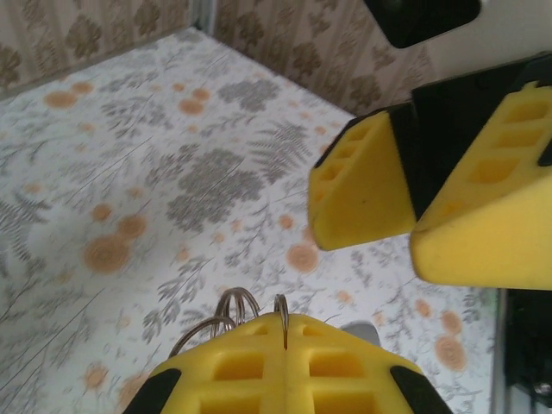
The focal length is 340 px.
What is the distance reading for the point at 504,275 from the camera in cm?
8.2

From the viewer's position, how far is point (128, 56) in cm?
57.8

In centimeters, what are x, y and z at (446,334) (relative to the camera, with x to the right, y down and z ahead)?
(20.2, 15.3, 40.2)

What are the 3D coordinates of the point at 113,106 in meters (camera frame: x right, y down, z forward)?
(-0.245, -0.149, 0.493)

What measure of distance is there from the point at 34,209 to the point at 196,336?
8.92 inches

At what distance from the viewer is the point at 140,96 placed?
52.3 centimetres

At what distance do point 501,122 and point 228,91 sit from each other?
54.9 centimetres

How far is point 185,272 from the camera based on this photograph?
36.4 centimetres

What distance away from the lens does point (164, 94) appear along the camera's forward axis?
0.54 m

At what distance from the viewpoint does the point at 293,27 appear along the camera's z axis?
673mm

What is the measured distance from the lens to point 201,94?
565 millimetres

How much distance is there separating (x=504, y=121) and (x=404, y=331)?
13.66 inches

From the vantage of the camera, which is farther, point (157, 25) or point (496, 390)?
point (157, 25)

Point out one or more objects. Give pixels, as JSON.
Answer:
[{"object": "wire rings", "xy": [285, 309]}]

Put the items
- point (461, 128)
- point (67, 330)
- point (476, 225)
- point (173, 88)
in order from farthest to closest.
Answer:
1. point (173, 88)
2. point (67, 330)
3. point (461, 128)
4. point (476, 225)

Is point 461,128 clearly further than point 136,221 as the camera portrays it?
No

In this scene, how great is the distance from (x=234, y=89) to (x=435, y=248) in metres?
0.57

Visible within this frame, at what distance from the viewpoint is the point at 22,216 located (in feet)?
1.16
